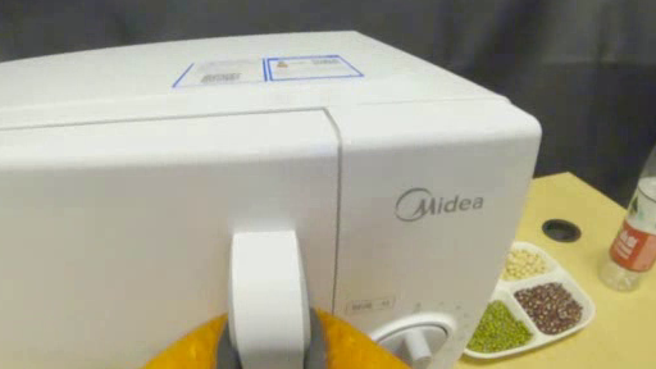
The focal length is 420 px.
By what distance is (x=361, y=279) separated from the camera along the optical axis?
0.157 metres

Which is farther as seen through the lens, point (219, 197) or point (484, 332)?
point (484, 332)

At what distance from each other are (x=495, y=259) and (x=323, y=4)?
484 mm

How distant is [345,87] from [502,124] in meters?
0.068

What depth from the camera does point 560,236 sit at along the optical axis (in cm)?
49.1

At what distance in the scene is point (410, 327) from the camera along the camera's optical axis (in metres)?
0.176

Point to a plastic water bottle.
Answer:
(651,201)

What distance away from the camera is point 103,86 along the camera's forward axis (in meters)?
0.172

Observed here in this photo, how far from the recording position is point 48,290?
13.4cm

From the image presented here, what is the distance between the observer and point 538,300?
1.249ft

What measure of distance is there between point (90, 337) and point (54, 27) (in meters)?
0.515

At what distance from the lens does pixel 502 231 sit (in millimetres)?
161

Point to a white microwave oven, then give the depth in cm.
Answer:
[64, 227], 12.1 cm

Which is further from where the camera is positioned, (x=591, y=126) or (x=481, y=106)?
(x=591, y=126)

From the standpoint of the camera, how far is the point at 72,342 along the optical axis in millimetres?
152

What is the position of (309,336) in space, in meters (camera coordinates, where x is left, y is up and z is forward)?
(0.004, -0.056, 0.125)

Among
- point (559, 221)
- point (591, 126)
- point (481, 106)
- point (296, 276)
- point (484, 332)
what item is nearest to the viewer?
point (296, 276)

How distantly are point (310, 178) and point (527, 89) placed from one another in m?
0.618

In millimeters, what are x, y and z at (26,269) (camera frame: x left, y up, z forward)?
(117, -44, 128)
